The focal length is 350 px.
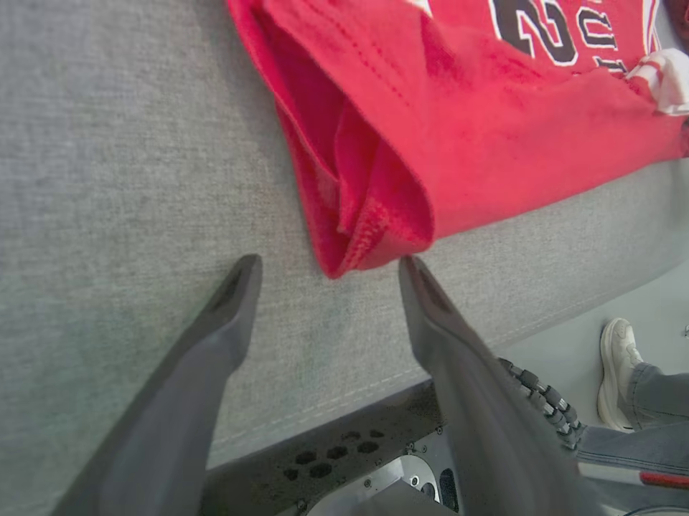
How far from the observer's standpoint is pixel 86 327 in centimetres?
8.2

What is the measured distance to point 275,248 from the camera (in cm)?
10.8

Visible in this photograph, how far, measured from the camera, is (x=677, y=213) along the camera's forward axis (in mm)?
326

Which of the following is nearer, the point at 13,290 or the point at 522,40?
the point at 13,290

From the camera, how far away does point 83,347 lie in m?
0.082

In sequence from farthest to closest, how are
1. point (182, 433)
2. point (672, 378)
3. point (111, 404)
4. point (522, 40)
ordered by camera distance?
point (672, 378) → point (522, 40) → point (111, 404) → point (182, 433)

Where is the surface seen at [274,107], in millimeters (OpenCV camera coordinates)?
(-21, -46, 105)

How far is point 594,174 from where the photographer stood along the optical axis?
205mm

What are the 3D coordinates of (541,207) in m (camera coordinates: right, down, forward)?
(0.102, -0.026, 0.188)

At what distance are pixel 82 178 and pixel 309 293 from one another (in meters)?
0.071

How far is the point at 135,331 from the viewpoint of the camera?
0.289ft

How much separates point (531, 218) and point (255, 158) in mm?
146

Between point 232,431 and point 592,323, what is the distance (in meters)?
1.035

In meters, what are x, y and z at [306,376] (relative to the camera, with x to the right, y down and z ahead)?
(-0.013, 0.041, 0.120)

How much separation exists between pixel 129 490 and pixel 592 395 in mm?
1085

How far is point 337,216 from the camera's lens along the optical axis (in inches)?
4.47

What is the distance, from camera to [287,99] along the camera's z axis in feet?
0.326

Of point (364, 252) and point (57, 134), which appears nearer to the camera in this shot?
point (57, 134)

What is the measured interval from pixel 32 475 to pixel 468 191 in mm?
164

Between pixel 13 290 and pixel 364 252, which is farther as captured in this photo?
pixel 364 252

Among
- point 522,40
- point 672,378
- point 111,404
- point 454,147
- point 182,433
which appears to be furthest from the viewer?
point 672,378

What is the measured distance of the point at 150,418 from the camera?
0.059 m
